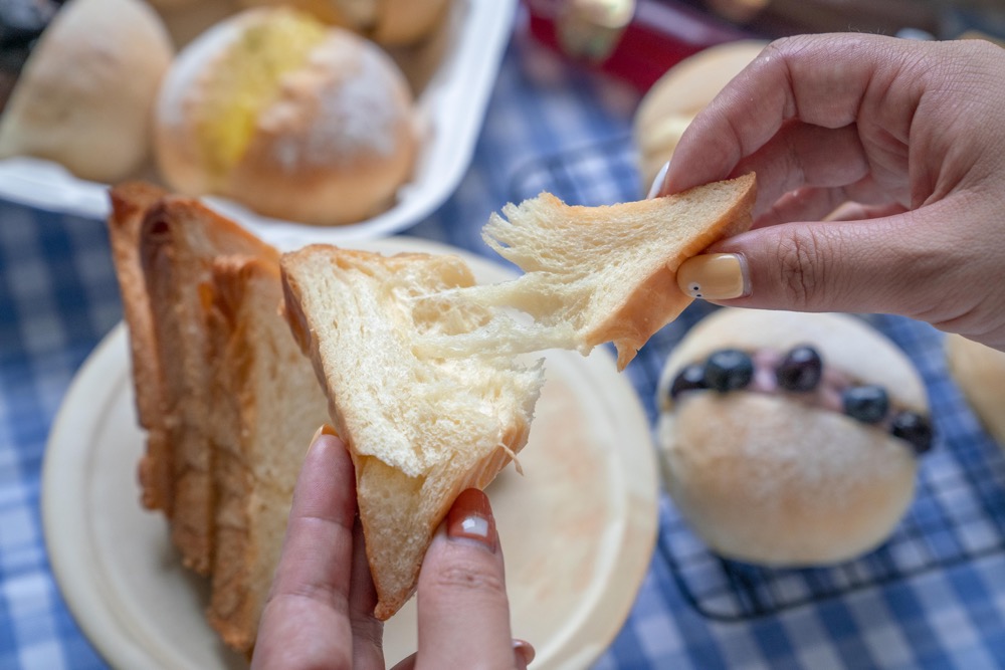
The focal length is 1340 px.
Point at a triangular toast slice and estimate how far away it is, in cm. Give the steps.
Pixel: (403, 396)
Edge pixels: (361, 251), (412, 592)
Apparent size = √((412 - 361)² + (592 - 251)²) = 345 px
Actual size ≈ 8.3 cm
Distance from the camera = focal length · actual size / apparent size = 1340 · 8.3 / 345 = 32.2 cm
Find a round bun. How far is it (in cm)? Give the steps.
Pixel: (788, 445)
Edge pixels: (679, 345), (886, 537)
Apparent size = √((886 - 679)² + (537 - 345)²) = 282 px
Actual size ≈ 8.7 cm
Distance from the camera = focal length · actual size / apparent size = 1340 · 8.7 / 282 = 41.3 cm
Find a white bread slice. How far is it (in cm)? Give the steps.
Pixel: (252, 437)
Edge pixels: (246, 654), (258, 259)
Apparent size = √((258 - 246)² + (654 - 259)²) = 395 px
Actual size ≈ 10.8 cm
Distance from the camera = focal length · actual size / apparent size = 1340 · 10.8 / 395 = 36.6 cm
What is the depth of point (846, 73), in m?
0.331
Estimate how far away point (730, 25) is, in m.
0.545
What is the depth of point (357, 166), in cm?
45.9
